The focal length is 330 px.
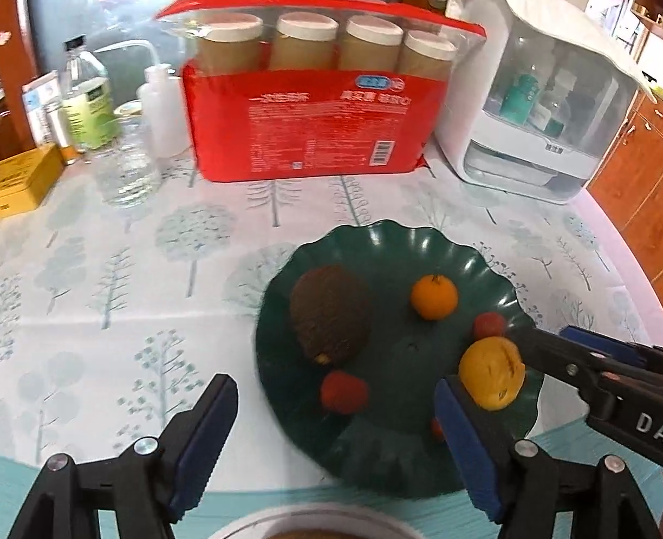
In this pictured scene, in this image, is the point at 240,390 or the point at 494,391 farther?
the point at 240,390

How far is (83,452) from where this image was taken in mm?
173

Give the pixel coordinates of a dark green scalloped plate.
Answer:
[389,253]

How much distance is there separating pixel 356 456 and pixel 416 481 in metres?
0.045

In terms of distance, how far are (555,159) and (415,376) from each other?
1.160 ft

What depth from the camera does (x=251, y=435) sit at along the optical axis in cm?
20.9

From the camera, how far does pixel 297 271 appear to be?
0.275 metres

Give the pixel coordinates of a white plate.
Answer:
(335, 524)

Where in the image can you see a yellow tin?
(12, 190)

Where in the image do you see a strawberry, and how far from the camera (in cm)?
[344,392], 20.7 cm

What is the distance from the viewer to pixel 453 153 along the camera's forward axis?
41.5cm

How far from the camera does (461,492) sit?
0.194 metres

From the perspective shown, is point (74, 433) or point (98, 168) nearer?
point (74, 433)

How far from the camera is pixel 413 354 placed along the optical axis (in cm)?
25.5

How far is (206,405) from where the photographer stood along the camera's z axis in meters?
0.090

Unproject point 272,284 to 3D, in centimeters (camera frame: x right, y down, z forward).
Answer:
(-4.6, 1.1, 26.0)

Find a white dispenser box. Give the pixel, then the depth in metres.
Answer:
(540, 101), 0.335 metres

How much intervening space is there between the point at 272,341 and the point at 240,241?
125 millimetres

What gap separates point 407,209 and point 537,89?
253mm

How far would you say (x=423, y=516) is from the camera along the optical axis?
0.182 m

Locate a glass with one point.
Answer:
[126,171]

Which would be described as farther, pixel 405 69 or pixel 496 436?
pixel 405 69

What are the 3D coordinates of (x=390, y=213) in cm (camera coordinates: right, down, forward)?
(6.7, -6.4, 37.0)
